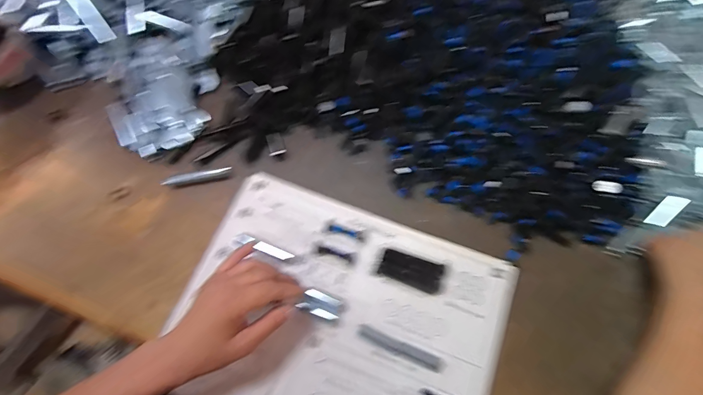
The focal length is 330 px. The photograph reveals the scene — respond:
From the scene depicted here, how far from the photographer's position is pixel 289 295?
1.129 ft

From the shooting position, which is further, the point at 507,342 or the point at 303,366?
the point at 507,342

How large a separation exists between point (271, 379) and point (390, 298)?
0.542 ft

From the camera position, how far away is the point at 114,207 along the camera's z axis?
497 mm

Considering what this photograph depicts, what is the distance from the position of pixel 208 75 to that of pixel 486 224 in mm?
501

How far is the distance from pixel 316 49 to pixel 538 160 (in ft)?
1.15

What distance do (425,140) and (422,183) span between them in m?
0.06

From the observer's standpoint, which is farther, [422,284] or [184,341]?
[422,284]

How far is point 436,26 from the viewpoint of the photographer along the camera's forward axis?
45.9 centimetres

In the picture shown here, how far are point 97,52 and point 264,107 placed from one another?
1.112 ft

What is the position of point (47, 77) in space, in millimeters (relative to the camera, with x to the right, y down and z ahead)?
(-520, -206, 596)

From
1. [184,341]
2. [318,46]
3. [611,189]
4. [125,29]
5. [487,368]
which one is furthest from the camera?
[125,29]

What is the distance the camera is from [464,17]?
17.83 inches

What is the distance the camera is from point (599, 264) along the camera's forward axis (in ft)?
1.36

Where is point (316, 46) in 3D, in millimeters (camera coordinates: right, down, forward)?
(-51, -225, 501)

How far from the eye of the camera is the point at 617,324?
38.4 cm

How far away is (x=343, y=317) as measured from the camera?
400mm

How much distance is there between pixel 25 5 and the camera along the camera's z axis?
0.60 meters

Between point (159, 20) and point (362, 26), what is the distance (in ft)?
1.28

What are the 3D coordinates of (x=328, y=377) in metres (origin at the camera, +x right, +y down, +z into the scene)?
(-0.026, 0.205, 0.372)

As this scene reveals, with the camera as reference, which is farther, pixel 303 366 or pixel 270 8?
pixel 270 8

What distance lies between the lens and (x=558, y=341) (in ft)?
1.34

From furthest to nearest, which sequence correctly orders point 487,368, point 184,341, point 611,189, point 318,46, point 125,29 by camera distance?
point 125,29, point 318,46, point 611,189, point 487,368, point 184,341
